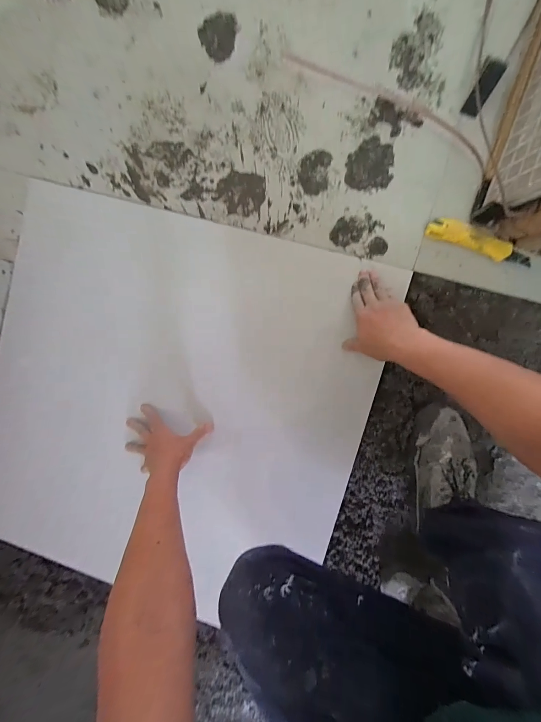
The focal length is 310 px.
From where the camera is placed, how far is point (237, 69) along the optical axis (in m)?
0.57

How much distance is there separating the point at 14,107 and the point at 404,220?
0.81 m

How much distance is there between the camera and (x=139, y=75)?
0.60 meters

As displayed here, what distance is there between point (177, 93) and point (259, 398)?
622mm

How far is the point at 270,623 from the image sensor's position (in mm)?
390

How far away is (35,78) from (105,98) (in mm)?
160

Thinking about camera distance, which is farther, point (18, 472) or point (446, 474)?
point (18, 472)

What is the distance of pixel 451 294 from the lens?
56.6 centimetres

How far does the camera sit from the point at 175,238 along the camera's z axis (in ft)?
2.05

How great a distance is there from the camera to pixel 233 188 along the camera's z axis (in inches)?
23.50

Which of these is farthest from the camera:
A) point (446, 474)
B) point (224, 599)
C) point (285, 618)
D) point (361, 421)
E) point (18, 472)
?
point (18, 472)

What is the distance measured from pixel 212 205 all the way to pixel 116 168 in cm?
21.5

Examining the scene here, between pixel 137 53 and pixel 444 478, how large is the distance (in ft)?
3.18

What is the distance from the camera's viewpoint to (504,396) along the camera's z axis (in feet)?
1.09

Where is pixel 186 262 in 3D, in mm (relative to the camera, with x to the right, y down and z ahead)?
(-170, -202, 641)

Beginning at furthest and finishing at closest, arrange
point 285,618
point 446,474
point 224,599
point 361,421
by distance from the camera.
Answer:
1. point 361,421
2. point 446,474
3. point 224,599
4. point 285,618

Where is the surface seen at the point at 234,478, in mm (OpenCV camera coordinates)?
(-73, 242, 654)

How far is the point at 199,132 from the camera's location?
597 millimetres

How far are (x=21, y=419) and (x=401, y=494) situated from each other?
2.942 ft

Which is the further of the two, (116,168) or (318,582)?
(116,168)

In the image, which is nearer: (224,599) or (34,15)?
(224,599)

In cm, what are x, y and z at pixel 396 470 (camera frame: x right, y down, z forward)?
(24.9, 21.4, 61.3)

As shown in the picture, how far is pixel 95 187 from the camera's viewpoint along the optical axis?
63.9cm
